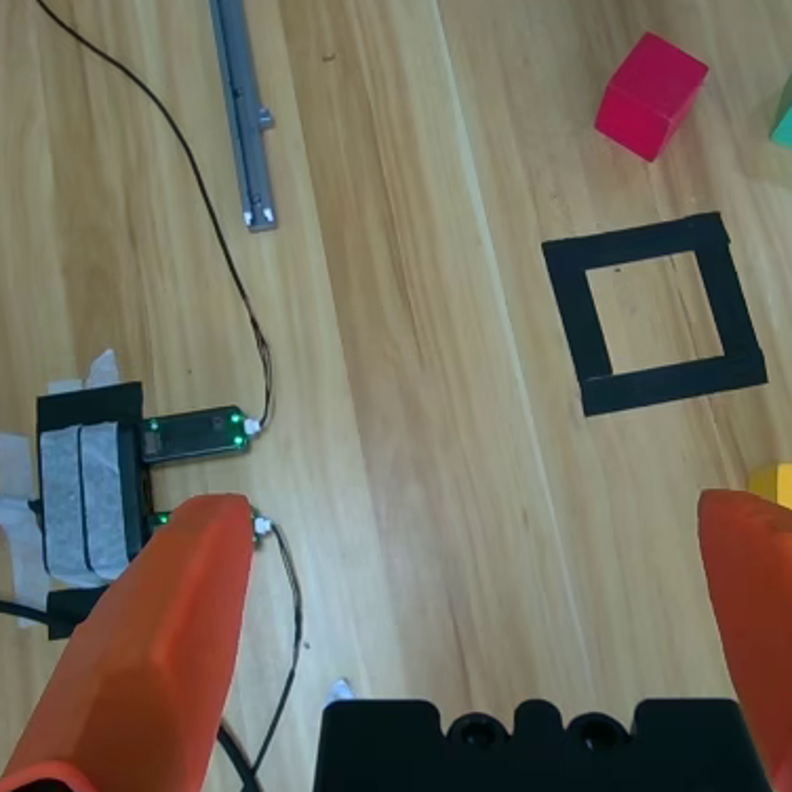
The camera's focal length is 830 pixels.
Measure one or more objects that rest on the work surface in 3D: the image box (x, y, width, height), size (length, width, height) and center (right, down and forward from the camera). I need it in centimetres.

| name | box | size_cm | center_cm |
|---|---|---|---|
| red cube | [596, 34, 114, 128] | [4.6, 4.3, 4.0] | [13.8, -15.9, 46.0] |

